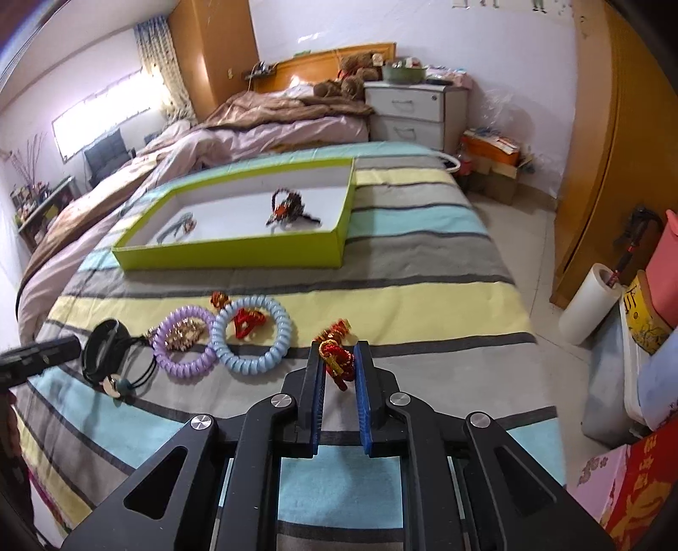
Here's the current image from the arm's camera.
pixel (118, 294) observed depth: 216 millimeters
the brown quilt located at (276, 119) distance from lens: 926 millimeters
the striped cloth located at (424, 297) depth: 166 millimeters
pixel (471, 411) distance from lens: 110 millimeters
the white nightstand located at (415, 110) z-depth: 913 millimeters
